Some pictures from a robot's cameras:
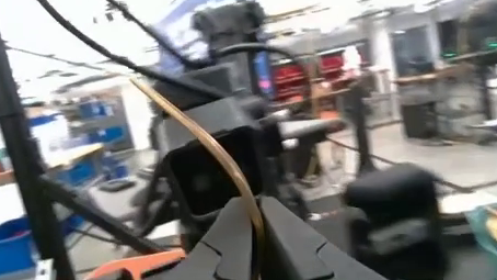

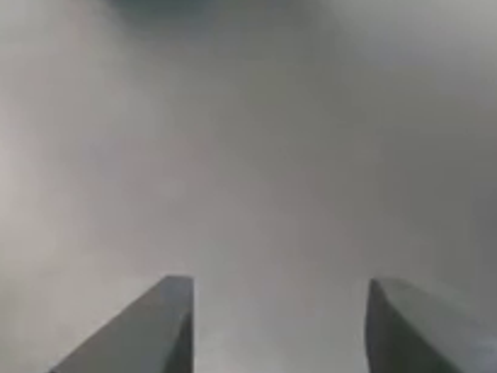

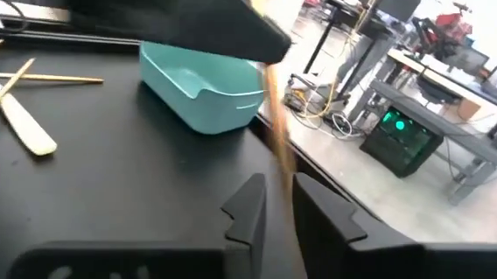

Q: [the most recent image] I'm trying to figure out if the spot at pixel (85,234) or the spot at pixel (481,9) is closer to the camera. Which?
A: The spot at pixel (85,234).
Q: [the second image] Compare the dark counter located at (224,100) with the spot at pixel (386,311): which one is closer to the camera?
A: The spot at pixel (386,311).
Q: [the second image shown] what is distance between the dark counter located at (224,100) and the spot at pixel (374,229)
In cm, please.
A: 9 centimeters.
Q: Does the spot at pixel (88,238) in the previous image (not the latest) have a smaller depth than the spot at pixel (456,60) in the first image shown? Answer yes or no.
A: Yes.
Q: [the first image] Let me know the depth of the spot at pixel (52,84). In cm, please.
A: 354 centimeters.
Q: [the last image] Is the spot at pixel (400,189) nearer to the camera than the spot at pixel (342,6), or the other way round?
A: The spot at pixel (400,189).
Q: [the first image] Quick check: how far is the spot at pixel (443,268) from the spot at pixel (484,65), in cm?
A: 518 centimeters.
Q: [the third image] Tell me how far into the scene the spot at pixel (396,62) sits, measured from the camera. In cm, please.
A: 260 centimeters.
